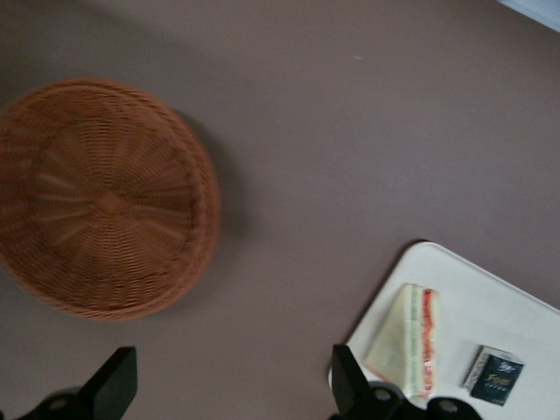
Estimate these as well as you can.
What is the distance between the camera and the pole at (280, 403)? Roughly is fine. I can't find the pole in this picture.
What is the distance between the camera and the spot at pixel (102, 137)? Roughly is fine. Around 17 in.
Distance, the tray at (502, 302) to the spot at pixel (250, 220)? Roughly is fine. Somewhere around 15 in.
